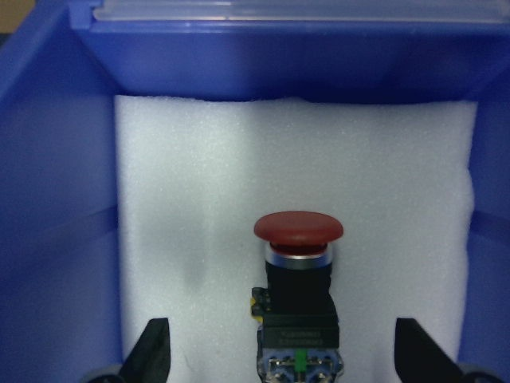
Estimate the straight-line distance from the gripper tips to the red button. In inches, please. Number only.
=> 1.8
